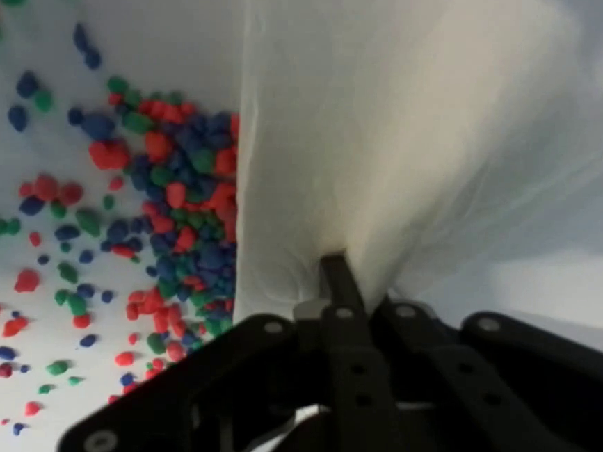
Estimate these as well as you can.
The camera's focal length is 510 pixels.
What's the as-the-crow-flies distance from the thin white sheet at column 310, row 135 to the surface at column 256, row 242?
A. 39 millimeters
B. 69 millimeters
A
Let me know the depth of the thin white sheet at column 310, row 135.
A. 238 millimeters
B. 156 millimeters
B
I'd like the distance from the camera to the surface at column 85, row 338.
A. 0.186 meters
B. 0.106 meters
A
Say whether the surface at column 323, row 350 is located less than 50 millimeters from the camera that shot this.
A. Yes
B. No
B
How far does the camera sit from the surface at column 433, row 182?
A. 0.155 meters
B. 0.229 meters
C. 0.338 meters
A
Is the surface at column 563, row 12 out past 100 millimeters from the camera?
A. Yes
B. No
A
